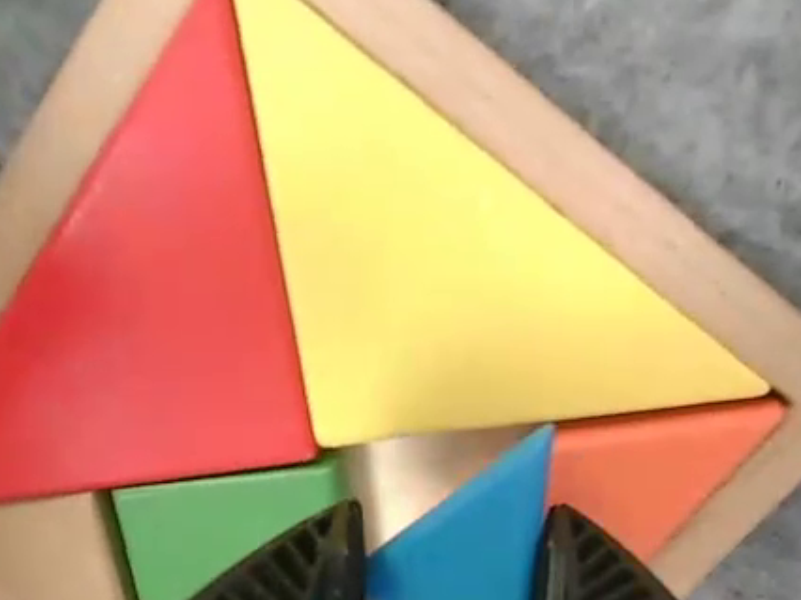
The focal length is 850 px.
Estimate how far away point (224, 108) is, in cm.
12.0
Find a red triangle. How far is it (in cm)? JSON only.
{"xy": [638, 473], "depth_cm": 13.2}
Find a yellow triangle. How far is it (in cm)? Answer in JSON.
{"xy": [454, 305], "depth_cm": 12.4}
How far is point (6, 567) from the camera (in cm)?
14.0
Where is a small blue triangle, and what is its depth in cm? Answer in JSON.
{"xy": [450, 582], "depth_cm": 11.4}
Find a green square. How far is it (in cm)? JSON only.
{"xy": [187, 529], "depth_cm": 13.5}
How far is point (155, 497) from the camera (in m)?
0.13
